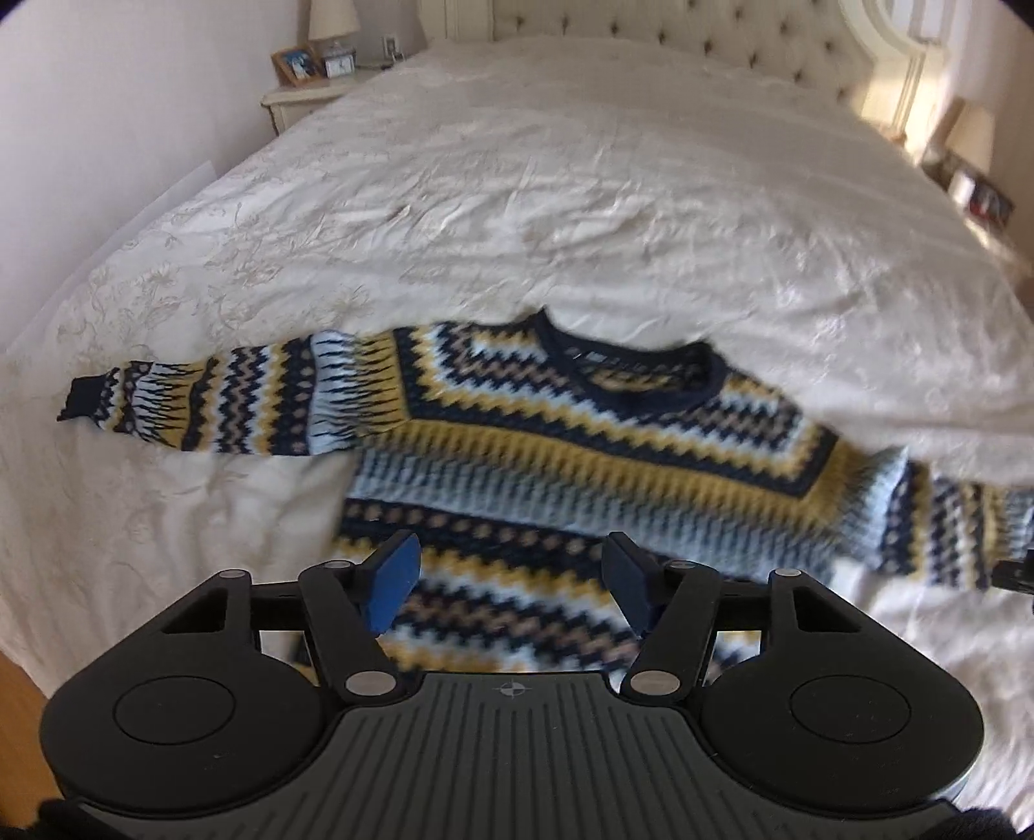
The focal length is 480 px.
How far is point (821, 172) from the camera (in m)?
0.76
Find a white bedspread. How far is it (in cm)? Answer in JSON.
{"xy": [662, 196], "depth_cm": 65.0}
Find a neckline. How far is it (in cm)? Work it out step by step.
Position in the image: (554, 339)
Edge pixels: (546, 353), (720, 389)
Apparent size = √((720 - 546)² + (389 - 353)²) = 178 px
Real size ≈ 16.7 cm
Distance = focal length · real size / apparent size = 480 · 16.7 / 178 = 45.0 cm
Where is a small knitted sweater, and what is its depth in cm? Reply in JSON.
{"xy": [518, 441], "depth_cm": 39.3}
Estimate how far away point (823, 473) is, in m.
0.37
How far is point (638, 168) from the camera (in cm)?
71.1
